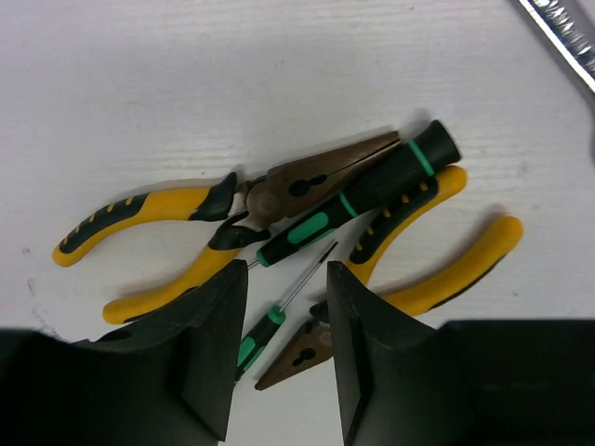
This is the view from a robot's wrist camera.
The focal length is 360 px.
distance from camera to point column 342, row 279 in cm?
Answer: ~11.6 cm.
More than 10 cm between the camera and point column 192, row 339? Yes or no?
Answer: No.
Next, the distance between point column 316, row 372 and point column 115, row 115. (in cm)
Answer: ~16.8 cm.
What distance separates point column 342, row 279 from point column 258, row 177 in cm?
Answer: ~6.6 cm.
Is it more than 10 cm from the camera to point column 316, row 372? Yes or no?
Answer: Yes.
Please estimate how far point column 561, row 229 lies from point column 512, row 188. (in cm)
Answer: ~3.4 cm.
